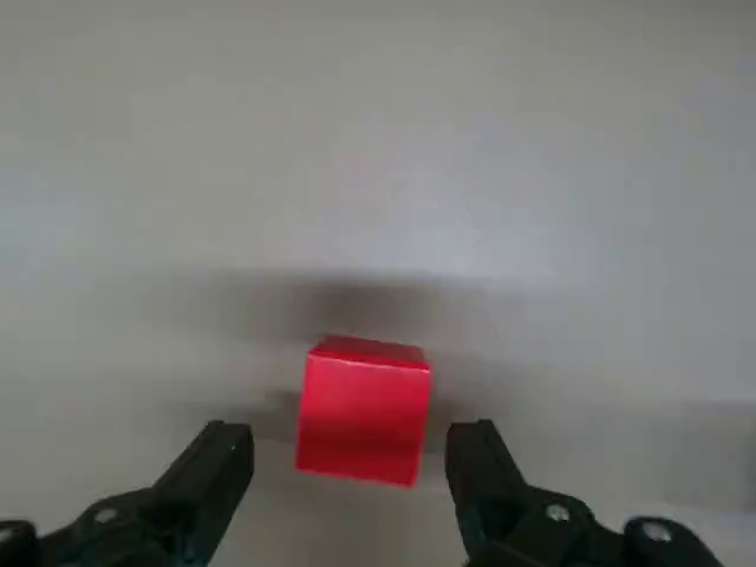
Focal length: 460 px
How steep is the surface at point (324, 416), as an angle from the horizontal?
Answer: 1 degree
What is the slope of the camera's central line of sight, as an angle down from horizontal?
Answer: 88 degrees
